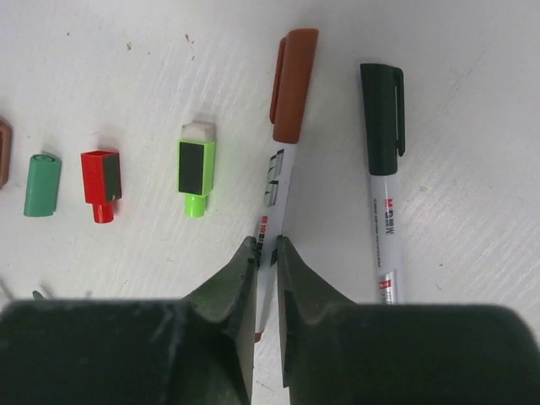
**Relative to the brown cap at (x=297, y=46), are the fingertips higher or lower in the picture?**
lower

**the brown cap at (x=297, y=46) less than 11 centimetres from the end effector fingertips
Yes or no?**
yes

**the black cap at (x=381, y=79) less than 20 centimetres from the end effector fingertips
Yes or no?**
yes

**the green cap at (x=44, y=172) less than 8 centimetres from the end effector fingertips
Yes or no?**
no

